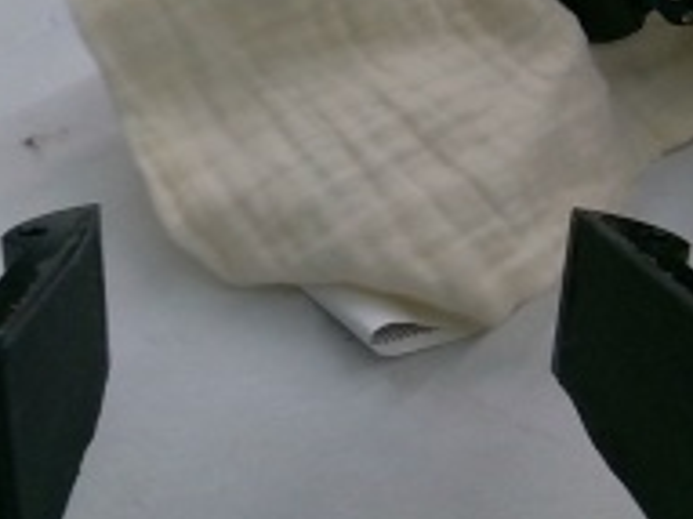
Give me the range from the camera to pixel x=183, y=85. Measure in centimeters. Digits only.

18.9

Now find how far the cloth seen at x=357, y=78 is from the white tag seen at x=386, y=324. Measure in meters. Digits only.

0.061

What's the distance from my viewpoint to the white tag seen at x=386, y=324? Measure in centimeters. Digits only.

18.1

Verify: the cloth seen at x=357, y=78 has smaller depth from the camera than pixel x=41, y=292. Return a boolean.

False

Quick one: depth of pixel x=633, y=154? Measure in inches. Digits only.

9.0

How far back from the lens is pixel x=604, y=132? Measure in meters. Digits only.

0.216

